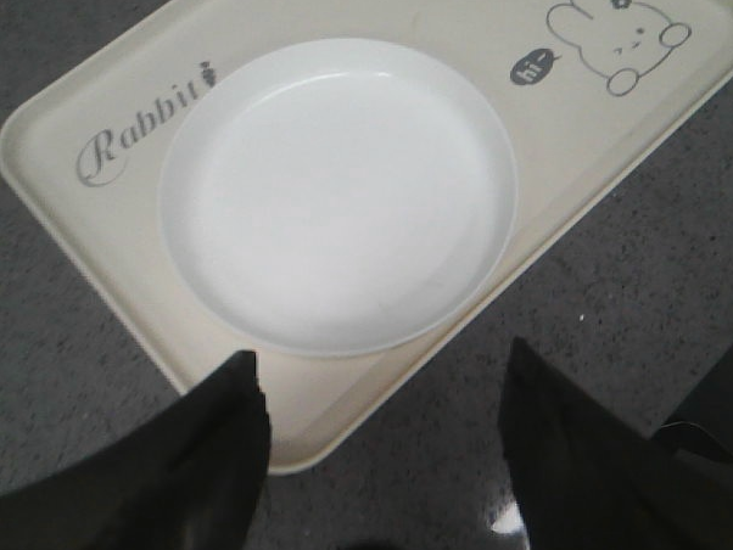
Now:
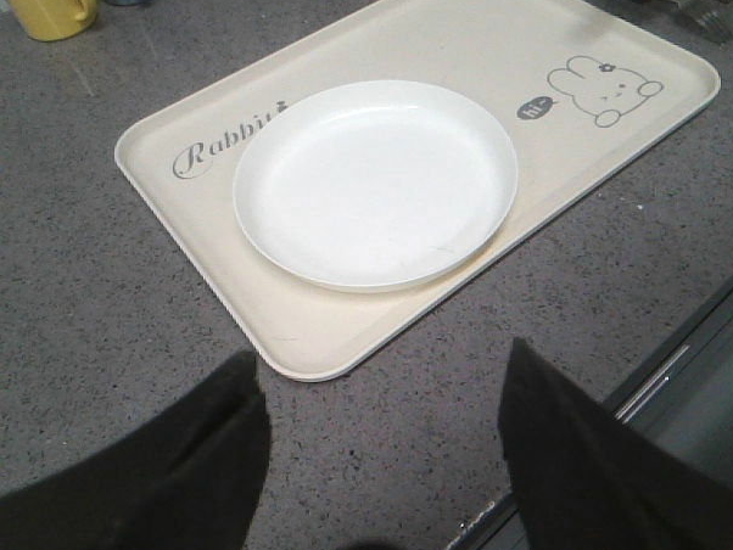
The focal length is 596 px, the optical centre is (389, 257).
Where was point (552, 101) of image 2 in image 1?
[553, 56]
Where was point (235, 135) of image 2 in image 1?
[151, 117]
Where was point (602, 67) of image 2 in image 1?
[614, 1]
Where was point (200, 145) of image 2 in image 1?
[107, 134]
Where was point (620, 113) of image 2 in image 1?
[638, 74]
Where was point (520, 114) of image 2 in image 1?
[514, 77]
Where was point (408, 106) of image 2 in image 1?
[374, 71]
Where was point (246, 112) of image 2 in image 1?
[161, 81]
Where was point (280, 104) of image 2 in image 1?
[205, 66]
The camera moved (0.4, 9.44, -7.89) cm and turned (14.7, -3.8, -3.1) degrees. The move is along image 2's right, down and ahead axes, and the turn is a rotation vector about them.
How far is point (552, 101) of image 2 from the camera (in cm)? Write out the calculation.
Same point in image 1: (553, 56)
Lens distortion: small
Without the rotation = (553, 56) rotated by (-14.7, 3.8, 3.1) degrees = (594, 223)
Disparity in y = 223 − 101 = 122 px
Pixels from centre = 223 − 257 = -34 px
Depth = (focal length × move down − pixels from centre × move ahead) ÷ disparity = (596 × 9.44 − (-34) × (-7.89)) ÷ 122 = (5626.24 − 268.26) ÷ 122 = 5357.98 ÷ 122 = 43.9 cm
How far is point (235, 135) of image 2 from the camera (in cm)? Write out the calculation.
Same point in image 1: (151, 117)
Lens distortion: small
Without the rotation = (151, 117) rotated by (-14.7, 3.8, 3.1) degrees = (205, 263)
Disparity in y = 263 − 135 = 128 px
Pixels from centre = 263 − 257 = 6 px
Depth = (focal length × move down − pixels from centre × move ahead) ÷ disparity = (596 × 9.44 − 6 × (-7.89)) ÷ 128 = (5626.24 − (-47.34)) ÷ 128 = 5673.58 ÷ 128 = 44.3 cm
